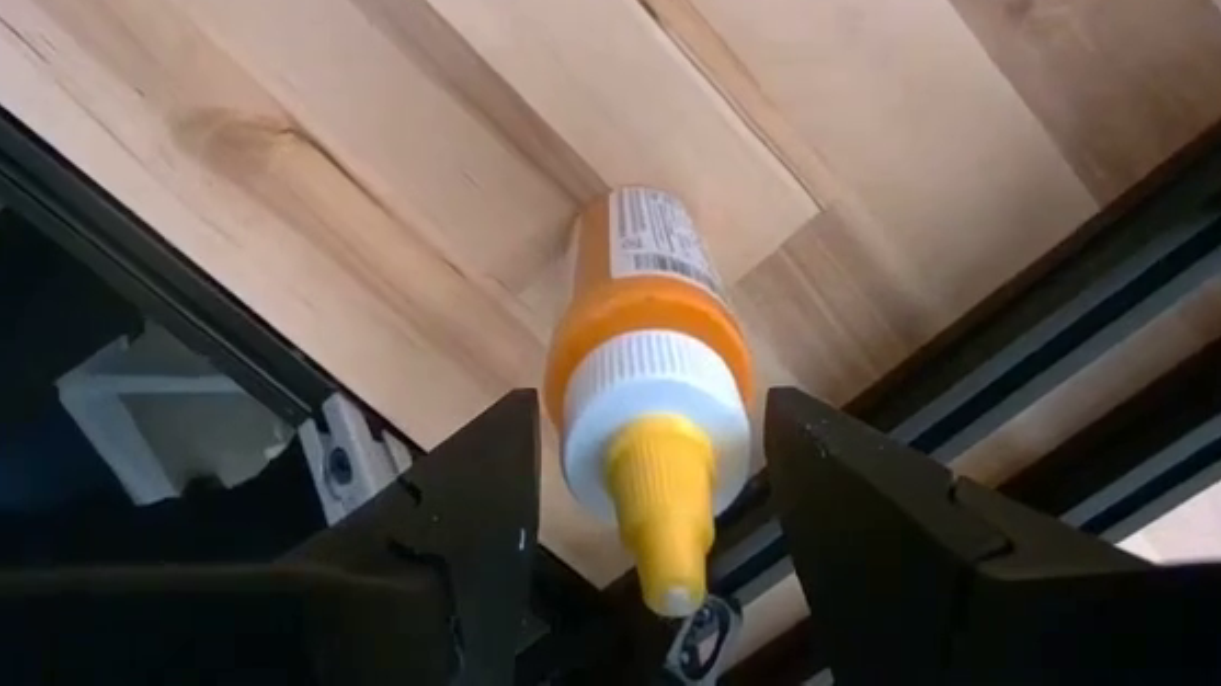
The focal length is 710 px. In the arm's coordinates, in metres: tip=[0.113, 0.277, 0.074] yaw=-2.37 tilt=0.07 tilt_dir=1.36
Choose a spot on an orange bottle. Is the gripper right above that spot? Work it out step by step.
Orange bottle: at (641, 367)
Spot straight below the gripper: (667, 414)
Error right in the image ~ -0.004 m
Error up in the image ~ 0.013 m
Image right, in the arm's axes = (cos(yaw), sin(yaw)) = (cos(-2.37), sin(-2.37)) = (-0.717, -0.697)
Image up, in the arm's axes = (-sin(yaw), cos(yaw)) = (0.697, -0.717)
Move = error right * image right + error up * image up = -0.004 * (-0.717, -0.697) + 0.013 * (0.697, -0.717) = (0.012, -0.007) m
Target = tip + move = (0.113, 0.277) + (0.012, -0.007) = (0.125, 0.270) m
Length of the move = sqrt(0.012**2 + (-0.007)**2) = 0.014 m
Lined up (within 0.02 m)? 0.014 < 0.02, so yes
